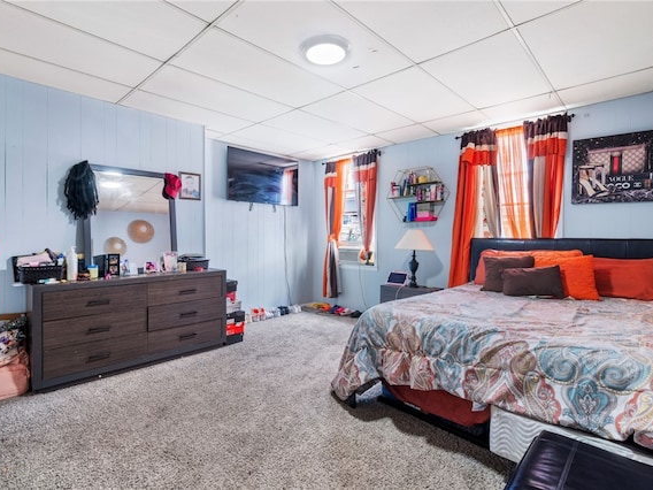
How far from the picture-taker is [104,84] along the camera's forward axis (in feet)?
9.49

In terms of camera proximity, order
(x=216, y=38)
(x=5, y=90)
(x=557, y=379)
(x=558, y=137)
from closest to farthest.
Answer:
1. (x=557, y=379)
2. (x=216, y=38)
3. (x=5, y=90)
4. (x=558, y=137)

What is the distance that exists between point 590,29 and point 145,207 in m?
3.87

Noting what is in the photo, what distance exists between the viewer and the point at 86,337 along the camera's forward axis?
2.78 meters

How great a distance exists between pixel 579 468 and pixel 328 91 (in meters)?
2.90

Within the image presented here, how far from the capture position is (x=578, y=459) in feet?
3.83

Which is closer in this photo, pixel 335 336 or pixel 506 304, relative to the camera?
pixel 506 304

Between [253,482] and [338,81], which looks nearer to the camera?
[253,482]

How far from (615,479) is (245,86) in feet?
10.4

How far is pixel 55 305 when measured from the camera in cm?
262

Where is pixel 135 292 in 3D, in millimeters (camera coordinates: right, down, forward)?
(-1695, 422, 3055)

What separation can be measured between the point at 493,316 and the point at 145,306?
9.31 feet

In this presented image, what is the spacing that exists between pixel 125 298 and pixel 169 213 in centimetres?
111

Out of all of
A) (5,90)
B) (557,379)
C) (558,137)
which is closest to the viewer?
(557,379)

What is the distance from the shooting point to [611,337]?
1.73 meters

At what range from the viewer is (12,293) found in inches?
110

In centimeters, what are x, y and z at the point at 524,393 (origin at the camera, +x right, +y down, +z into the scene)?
(95, 71, 169)

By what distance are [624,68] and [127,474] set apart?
4122mm

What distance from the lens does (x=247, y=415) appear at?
89.7 inches

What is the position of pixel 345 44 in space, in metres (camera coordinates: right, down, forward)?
(0.12, -1.31, 2.27)

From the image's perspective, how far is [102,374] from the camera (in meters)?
2.87

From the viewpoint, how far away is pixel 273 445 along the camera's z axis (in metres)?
1.96

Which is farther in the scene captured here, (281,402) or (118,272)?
(118,272)
